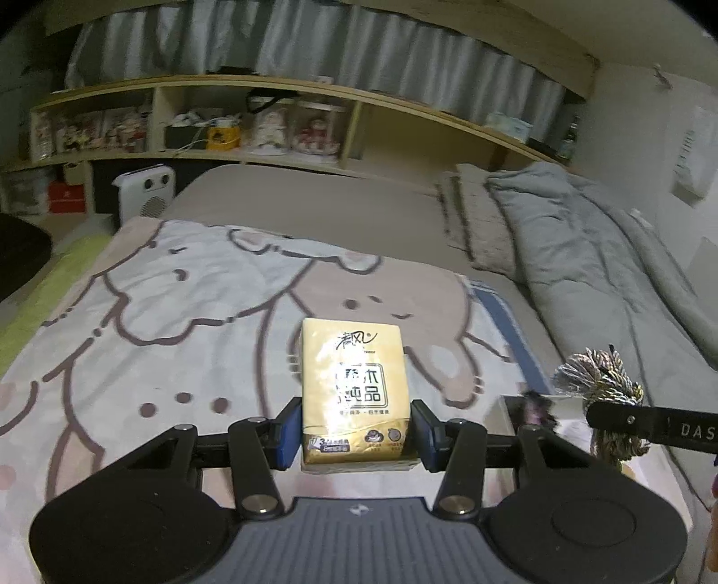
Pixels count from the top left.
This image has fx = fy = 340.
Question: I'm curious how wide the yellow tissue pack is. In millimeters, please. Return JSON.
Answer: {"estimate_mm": 46}

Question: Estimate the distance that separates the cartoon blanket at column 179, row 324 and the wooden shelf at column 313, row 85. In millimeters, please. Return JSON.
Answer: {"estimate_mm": 878}

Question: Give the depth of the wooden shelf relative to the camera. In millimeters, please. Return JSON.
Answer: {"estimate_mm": 842}

